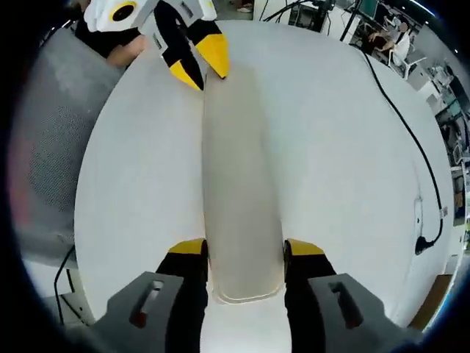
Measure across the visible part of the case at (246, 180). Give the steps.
True size ≈ 5.7 cm
Opposite edges: (203, 185), (274, 177)
Apparent size = sqrt((274 - 203)^2 + (185 - 177)^2) = 71 px
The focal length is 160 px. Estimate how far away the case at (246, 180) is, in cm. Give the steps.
Depth = focal length * true size / apparent size = 160 * 5.7 / 71 = 12.8 cm
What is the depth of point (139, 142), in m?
0.16
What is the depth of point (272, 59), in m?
0.20
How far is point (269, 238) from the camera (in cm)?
10.7
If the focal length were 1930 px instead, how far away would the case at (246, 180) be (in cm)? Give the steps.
Depth = focal length * true size / apparent size = 1930 * 5.7 / 71 = 154.9 cm
